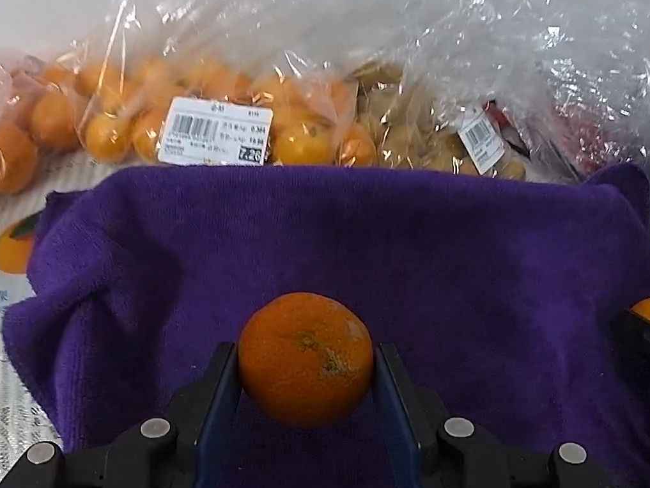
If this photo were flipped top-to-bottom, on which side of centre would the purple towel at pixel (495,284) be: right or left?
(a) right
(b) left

(a)

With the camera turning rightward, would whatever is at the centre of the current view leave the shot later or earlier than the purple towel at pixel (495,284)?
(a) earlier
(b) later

(a)

